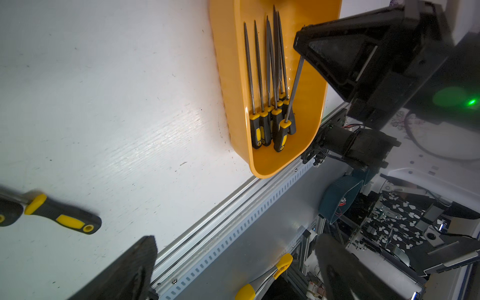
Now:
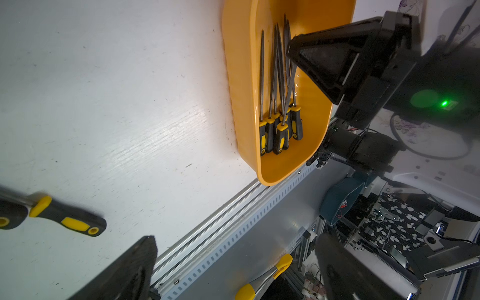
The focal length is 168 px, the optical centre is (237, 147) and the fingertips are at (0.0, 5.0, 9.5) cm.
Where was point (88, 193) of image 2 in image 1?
[82, 191]
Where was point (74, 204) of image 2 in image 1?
[69, 203]
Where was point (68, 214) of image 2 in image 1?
[62, 212]
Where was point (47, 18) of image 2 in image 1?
[40, 20]
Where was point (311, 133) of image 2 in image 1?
[304, 128]
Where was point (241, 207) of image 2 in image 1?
[238, 205]
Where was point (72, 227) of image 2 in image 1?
[67, 224]
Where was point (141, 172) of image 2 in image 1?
[135, 170]
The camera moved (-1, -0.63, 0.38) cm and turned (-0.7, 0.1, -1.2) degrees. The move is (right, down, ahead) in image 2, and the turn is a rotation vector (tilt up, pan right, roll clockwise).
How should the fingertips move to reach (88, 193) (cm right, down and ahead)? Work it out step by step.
In image 1: (82, 191)
Lens distortion: small
Corrected for the turn = (82, 191) rotated by (0.7, -0.1, 1.2) degrees = (81, 186)
Parallax in x = 81 − 88 = -7 px, too small to triangulate
Estimated depth ≈ 16.9 cm
Right of the camera ≈ -15.0 cm
Down from the camera ≈ 4.3 cm
Offset = (right, down, depth) − fingertips = (-15.0, 4.3, 16.9) − (0.0, 5.0, 9.5) = (-15.0, -0.7, 7.4) cm
Between the fingers? no
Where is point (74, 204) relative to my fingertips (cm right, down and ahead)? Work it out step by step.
In image 1: (69, 203)
Lens distortion: small
Corrected for the turn = (69, 203) rotated by (0.7, -0.1, 1.2) degrees = (68, 197)
Parallax in y = 197 − 204 = -7 px, too small to triangulate
Estimated depth ≈ 16.6 cm
Right of the camera ≈ -16.2 cm
Down from the camera ≈ 5.3 cm
Offset = (right, down, depth) − fingertips = (-16.2, 5.3, 16.6) − (0.0, 5.0, 9.5) = (-16.2, 0.3, 7.1) cm
Between the fingers? no
